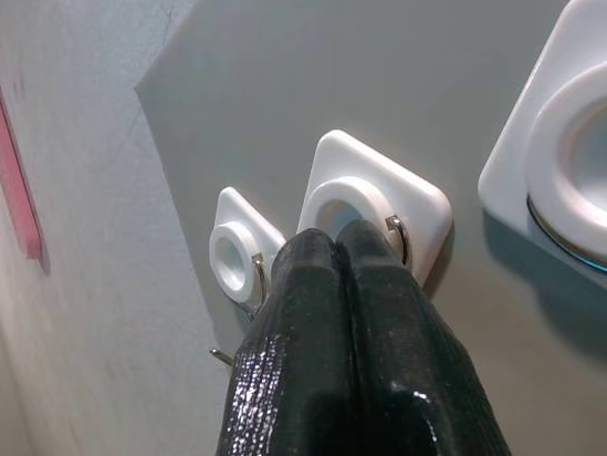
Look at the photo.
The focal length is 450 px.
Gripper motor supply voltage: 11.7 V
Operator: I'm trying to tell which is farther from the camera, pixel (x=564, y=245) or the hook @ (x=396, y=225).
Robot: hook @ (x=396, y=225)
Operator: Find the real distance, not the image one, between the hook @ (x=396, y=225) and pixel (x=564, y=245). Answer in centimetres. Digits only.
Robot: 3.6
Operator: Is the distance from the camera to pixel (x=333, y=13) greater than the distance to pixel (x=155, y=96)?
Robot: No
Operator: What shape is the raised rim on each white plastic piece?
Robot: The raised rim is circular, like a ring.
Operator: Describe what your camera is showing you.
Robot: My two dark, glossy gripper fingers reach toward a grey panel with white plastic pieces on it, each with a round raised rim. Some thin metal pieces stick out near the white parts. A pale, scuffed surface lies off to the left with a long pink object on it.
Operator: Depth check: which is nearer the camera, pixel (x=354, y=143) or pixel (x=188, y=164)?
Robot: pixel (x=354, y=143)
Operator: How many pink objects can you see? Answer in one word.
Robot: One
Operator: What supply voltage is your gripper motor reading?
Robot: My gripper motor supply voltage reads 11.7 V.
